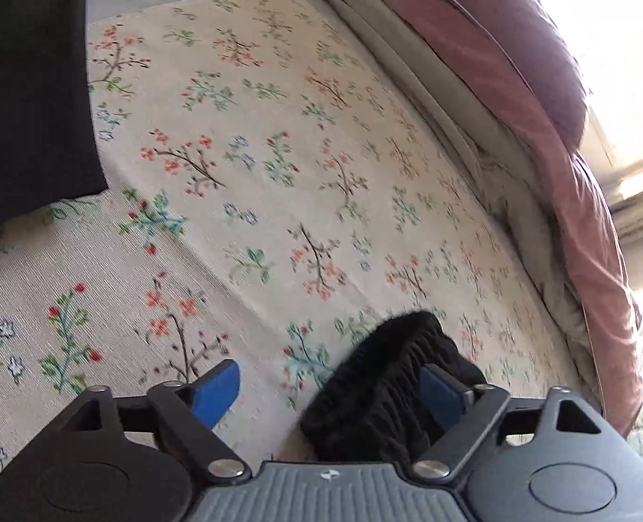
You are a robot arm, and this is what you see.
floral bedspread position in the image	[265, 164]
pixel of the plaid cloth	not visible
